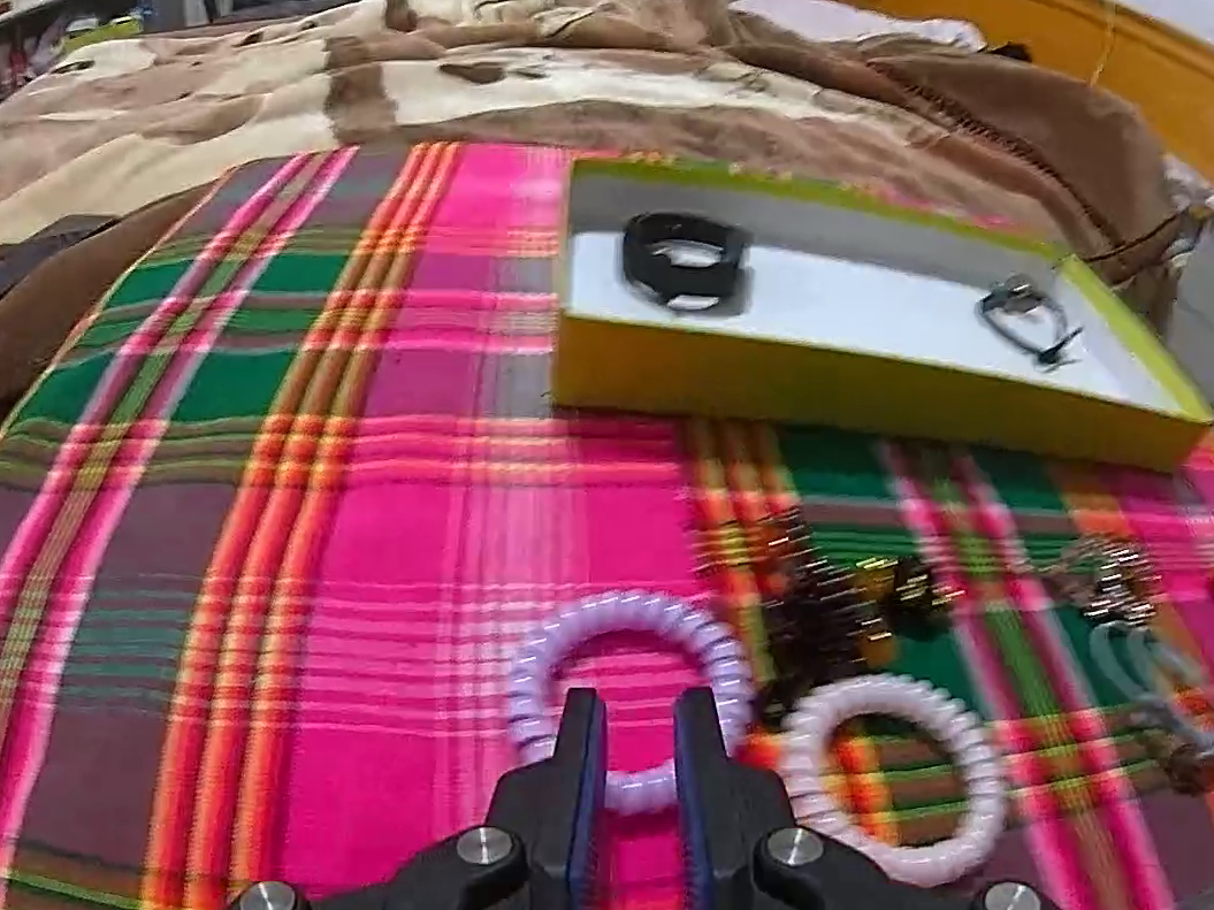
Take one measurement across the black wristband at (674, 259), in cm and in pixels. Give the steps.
Actual size ≈ 4.7 cm
Edge pixels: (623, 251), (741, 271)
Size in pixels = sqrt((741 - 623)^2 + (271 - 251)^2) = 120 px
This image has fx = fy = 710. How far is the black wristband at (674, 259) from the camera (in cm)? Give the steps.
Depth = focal length * actual size / size in pixels = 710 * 4.7 / 120 = 27.8 cm
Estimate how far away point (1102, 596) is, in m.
0.192
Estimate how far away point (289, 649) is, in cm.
14.6
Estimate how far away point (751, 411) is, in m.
0.223
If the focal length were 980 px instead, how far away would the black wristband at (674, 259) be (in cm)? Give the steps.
Depth = focal length * actual size / size in pixels = 980 * 4.7 / 120 = 38.4 cm
